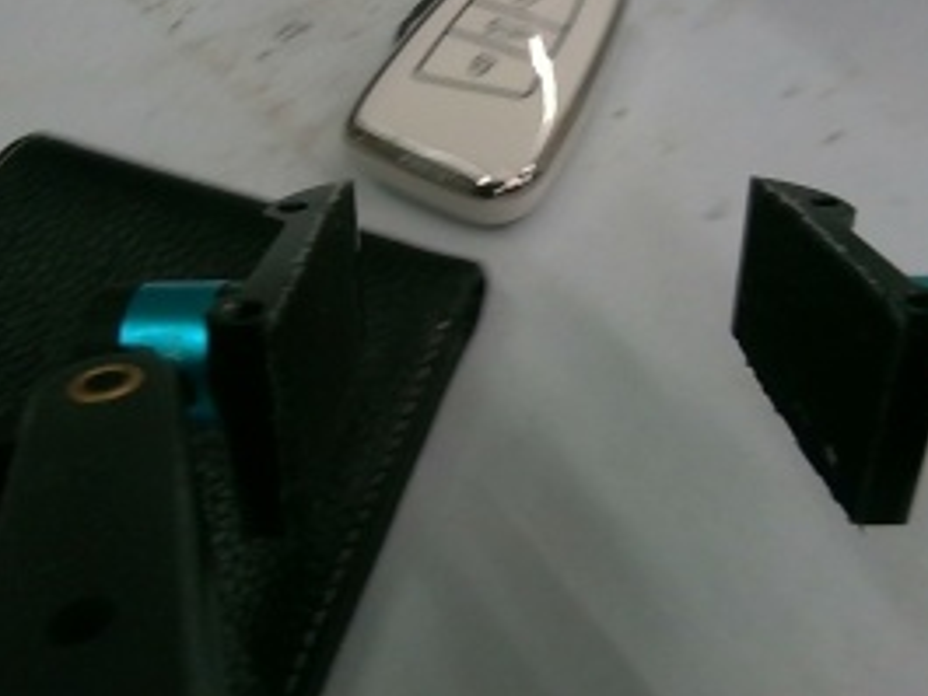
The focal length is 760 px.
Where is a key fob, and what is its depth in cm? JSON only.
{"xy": [471, 99], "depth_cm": 14.4}
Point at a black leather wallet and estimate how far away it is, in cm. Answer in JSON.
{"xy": [75, 225], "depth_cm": 14.6}
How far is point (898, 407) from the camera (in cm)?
7.6
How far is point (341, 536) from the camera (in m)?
0.116
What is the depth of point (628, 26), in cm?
17.9
